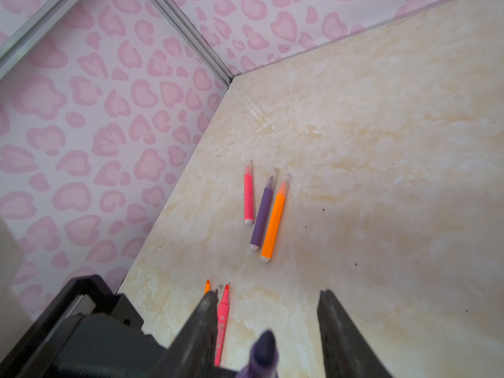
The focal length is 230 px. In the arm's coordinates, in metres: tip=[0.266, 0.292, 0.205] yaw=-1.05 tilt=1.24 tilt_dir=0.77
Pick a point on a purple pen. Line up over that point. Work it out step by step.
Purple pen: at (263, 213)
Going straight down, the gripper lands at: (388, 343)
Offset right in the image ~ -0.136 m
Offset up in the image ~ 0.171 m
Image right, in the arm's axes = (cos(yaw), sin(yaw)) = (cos(-1.05), sin(-1.05)) = (0.498, -0.867)
Image up, in the arm's axes = (-sin(yaw), cos(yaw)) = (0.867, 0.498)
Move = offset right * image right + offset up * image up = -0.136 * (0.498, -0.867) + 0.171 * (0.867, 0.498) = (0.081, 0.203) m
Goal = tip + move = (0.266, 0.292) + (0.081, 0.203) = (0.347, 0.495) m
Distance to move = sqrt(0.081**2 + 0.203**2) = 0.219 m
Already lined up (within 0.02 m)? 0.219 >= 0.02, so no
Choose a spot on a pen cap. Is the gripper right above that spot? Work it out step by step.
Pen cap: at (270, 185)
Going straight down, the gripper lands at: (388, 343)
Offset right in the image ~ -0.122 m
Offset up in the image ~ 0.219 m
Image right, in the arm's axes = (cos(yaw), sin(yaw)) = (cos(-1.05), sin(-1.05)) = (0.498, -0.867)
Image up, in the arm's axes = (-sin(yaw), cos(yaw)) = (0.867, 0.498)
Move = offset right * image right + offset up * image up = -0.122 * (0.498, -0.867) + 0.219 * (0.867, 0.498) = (0.129, 0.215) m
Goal = tip + move = (0.266, 0.292) + (0.129, 0.215) = (0.395, 0.507) m
Distance to move = sqrt(0.129**2 + 0.215**2) = 0.251 m
Lined up (within 0.02 m)? 0.251 >= 0.02, so no
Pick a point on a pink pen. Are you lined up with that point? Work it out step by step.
Pink pen: at (224, 306)
Going straight down, the gripper lands at: (388, 343)
Offset right in the image ~ -0.209 m
Offset up in the image ~ 0.053 m
Image right, in the arm's axes = (cos(yaw), sin(yaw)) = (cos(-1.05), sin(-1.05)) = (0.498, -0.867)
Image up, in the arm's axes = (-sin(yaw), cos(yaw)) = (0.867, 0.498)
Move = offset right * image right + offset up * image up = -0.209 * (0.498, -0.867) + 0.053 * (0.867, 0.498) = (-0.058, 0.208) m
Goal = tip + move = (0.266, 0.292) + (-0.058, 0.208) = (0.208, 0.500) m
Distance to move = sqrt((-0.058)**2 + 0.208**2) = 0.216 m
Lined up (within 0.02 m)? 0.216 >= 0.02, so no
